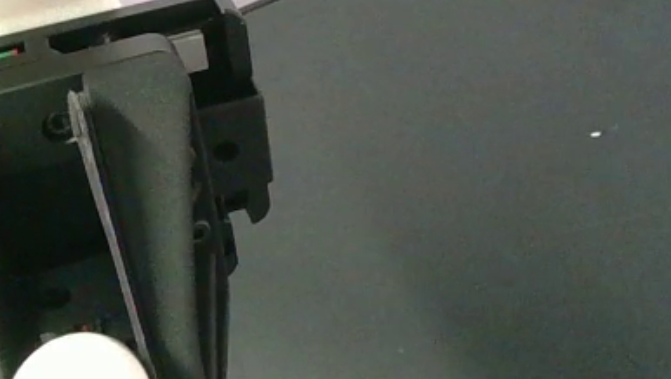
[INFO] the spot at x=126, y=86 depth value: 13.8 cm.
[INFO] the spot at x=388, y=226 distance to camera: 50.0 cm.
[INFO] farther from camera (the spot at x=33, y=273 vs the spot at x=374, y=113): The spot at x=374, y=113.
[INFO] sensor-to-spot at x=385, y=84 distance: 58.2 cm.
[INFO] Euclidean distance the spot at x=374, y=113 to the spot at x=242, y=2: 24.8 cm.
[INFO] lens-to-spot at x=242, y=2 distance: 73.7 cm.
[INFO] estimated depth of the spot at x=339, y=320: 46.5 cm.
